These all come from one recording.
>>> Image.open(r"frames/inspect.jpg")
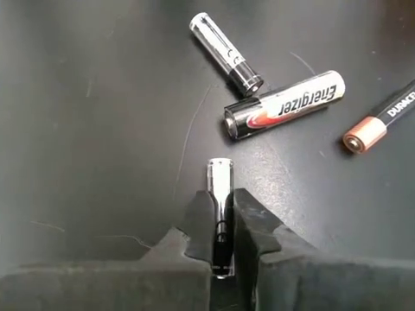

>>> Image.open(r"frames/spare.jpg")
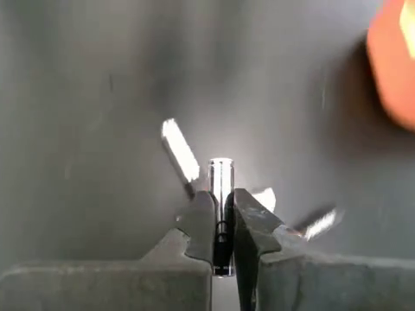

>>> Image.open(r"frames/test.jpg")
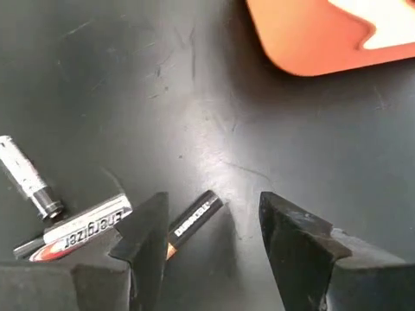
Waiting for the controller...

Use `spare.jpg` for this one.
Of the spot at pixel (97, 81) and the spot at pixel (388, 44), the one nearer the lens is the spot at pixel (97, 81).
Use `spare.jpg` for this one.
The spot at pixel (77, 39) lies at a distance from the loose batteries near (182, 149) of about 96 mm.
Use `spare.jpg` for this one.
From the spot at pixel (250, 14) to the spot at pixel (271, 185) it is 124 mm.
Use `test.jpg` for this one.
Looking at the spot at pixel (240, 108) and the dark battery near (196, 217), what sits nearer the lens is the dark battery near (196, 217).
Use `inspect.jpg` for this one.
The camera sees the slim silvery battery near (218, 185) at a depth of 104 mm.
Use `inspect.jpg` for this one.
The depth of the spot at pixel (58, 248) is 97 mm.
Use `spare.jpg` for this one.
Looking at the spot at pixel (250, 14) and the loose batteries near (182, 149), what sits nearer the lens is the loose batteries near (182, 149).
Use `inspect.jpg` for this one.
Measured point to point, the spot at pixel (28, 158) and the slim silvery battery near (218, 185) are 74 mm apart.
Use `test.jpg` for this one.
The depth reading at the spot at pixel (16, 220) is 119 mm.
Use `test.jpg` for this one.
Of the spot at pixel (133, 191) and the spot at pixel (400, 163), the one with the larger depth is the spot at pixel (400, 163).
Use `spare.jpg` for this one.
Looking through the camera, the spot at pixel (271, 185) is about 160 mm away.
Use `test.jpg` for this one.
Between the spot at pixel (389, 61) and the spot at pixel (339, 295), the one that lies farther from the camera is the spot at pixel (389, 61).
